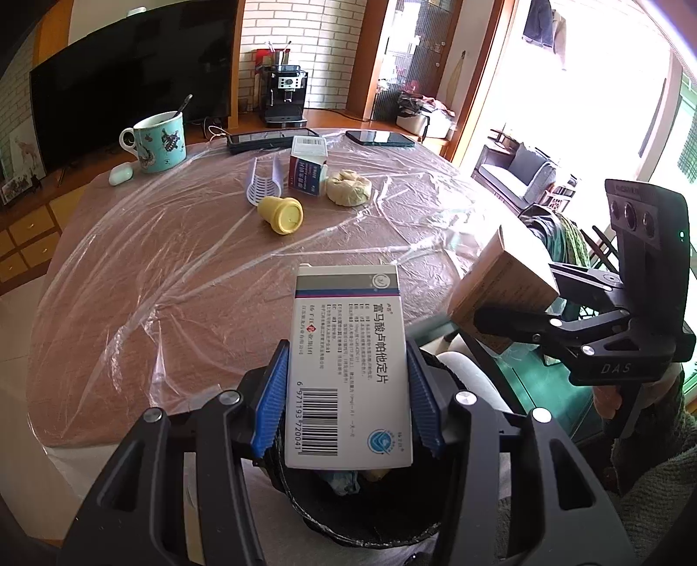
Seen from the camera, the spot at pixel x=342, y=108 lies at a depth of 66 in.
Going straight from the white box near x=349, y=366 to the spot at pixel x=165, y=198 covers 13 in.
Of the white box near x=349, y=366 and the spot at pixel x=399, y=69, the lower depth value goes to the white box near x=349, y=366.
